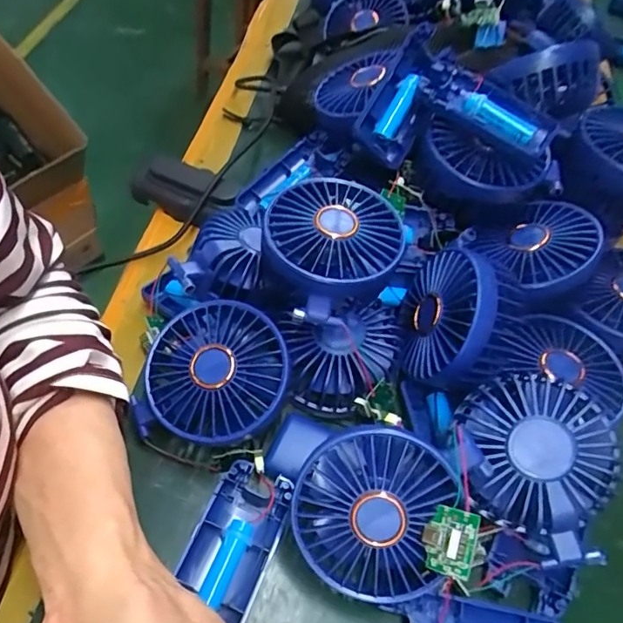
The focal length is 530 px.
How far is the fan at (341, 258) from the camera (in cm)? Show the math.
Opposite edges: (321, 177), (321, 320)
Real size ≈ 8.8 cm
Size in pixels = 320 - 177 = 143 px
Depth = focal length × real size / size in pixels = 530 × 8.8 / 143 = 32.6 cm
